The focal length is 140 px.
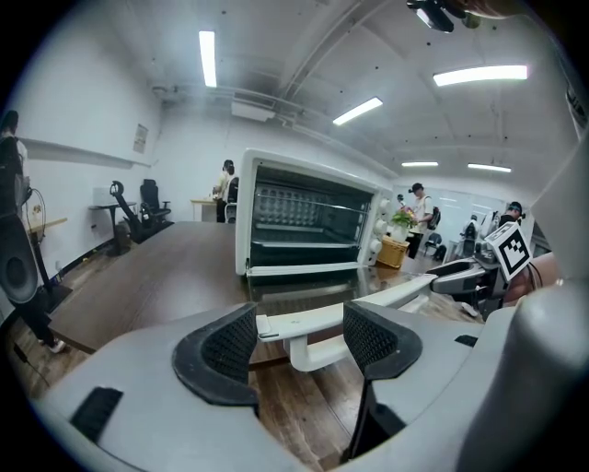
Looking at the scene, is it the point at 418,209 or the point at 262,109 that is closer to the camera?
the point at 418,209

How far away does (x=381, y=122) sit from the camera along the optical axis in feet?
9.093

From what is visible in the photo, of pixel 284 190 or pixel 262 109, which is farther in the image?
pixel 262 109

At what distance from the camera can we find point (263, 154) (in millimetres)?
224

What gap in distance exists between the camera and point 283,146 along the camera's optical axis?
3.310 m

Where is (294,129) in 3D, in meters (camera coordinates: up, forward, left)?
(2.687, 3.064, 0.141)

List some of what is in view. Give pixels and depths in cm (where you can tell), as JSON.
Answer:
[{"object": "black speaker", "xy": [18, 268]}, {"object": "white toaster oven", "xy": [313, 217], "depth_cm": 57.6}]

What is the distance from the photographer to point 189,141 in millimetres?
2408

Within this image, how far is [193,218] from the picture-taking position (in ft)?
8.065

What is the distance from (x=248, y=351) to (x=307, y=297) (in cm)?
20.7

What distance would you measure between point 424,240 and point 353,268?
15.816 ft

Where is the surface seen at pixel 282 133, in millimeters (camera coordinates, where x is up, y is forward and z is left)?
(2682, 3193, 437)

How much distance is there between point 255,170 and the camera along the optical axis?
0.763ft

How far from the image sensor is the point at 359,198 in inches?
15.71

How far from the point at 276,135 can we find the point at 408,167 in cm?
497.7

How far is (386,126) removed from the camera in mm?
2870

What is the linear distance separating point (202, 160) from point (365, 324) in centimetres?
394.4

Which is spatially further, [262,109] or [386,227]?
[262,109]
